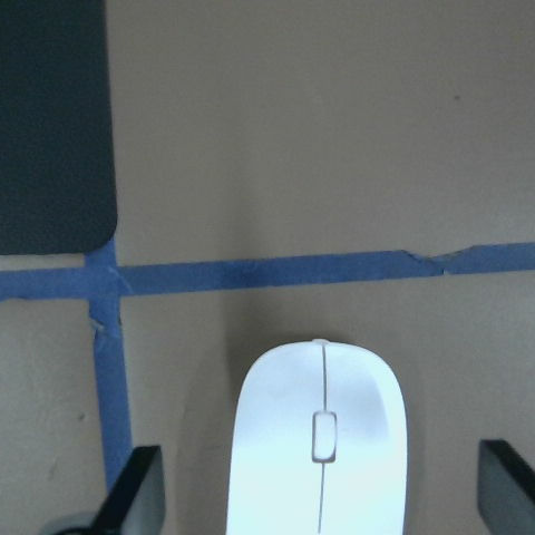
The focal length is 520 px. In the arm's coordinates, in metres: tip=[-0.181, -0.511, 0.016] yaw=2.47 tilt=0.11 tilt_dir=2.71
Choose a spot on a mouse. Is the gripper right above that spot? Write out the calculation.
Mouse: at (319, 463)
Going straight down, the gripper lands at: (314, 448)
Gap right in the image ≈ 0.002 m
Gap up in the image ≈ -0.005 m
Image right, in the arm's axes = (cos(yaw), sin(yaw)) = (cos(2.47), sin(2.47)) = (-0.783, 0.622)
Image up, in the arm's axes = (-sin(yaw), cos(yaw)) = (-0.622, -0.783)
Move = gap right × image right + gap up × image up = 0.002 × (-0.783, 0.622) + (-0.005) × (-0.622, -0.783) = (0.002, 0.005) m
Target = tip + move = (-0.181, -0.511) + (0.002, 0.005) = (-0.179, -0.506) m
Length of the move = √(0.002² + 0.005²) = 0.005 m
Lined up (within 0.02 m)? 0.005 < 0.02, so yes
